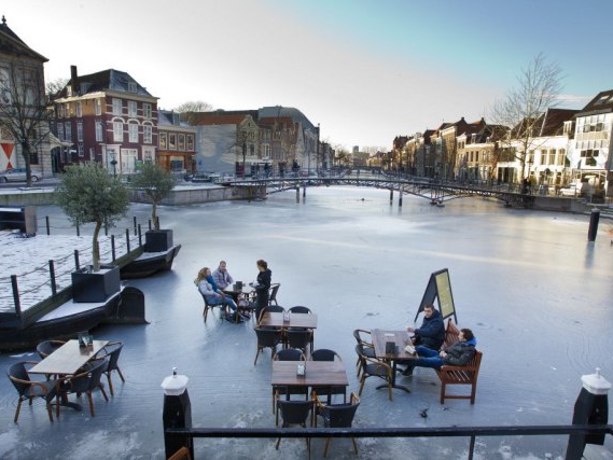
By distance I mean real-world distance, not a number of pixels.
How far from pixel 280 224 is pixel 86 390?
20.3m

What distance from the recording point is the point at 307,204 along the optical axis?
41.0 m

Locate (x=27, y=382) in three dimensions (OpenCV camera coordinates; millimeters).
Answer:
(-3708, 2033, 5643)

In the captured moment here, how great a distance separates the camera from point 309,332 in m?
7.62

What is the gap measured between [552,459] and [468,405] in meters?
1.31

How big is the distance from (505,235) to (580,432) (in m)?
22.0

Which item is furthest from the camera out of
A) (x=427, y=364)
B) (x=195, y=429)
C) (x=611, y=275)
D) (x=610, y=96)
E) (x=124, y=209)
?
(x=610, y=96)

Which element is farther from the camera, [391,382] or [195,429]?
[391,382]

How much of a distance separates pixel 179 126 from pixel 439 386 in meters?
57.7

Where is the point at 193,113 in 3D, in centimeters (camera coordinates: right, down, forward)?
(-2122, -2182, 7952)

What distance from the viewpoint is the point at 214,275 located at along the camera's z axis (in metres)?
10.4

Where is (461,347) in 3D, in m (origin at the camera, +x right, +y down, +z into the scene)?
(2.37, 1.80, 6.47)

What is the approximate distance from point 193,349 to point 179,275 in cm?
587

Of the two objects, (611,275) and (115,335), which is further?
(611,275)

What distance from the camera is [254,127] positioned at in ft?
227

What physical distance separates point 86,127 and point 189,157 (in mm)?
14738

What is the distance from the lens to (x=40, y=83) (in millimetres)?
38246

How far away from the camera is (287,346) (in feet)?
25.7

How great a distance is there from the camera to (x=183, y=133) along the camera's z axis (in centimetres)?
5910

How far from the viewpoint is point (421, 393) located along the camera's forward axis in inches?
263

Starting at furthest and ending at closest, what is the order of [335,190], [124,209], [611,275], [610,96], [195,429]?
[335,190] → [610,96] → [611,275] → [124,209] → [195,429]

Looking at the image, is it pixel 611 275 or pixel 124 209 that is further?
pixel 611 275

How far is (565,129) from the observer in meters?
45.2
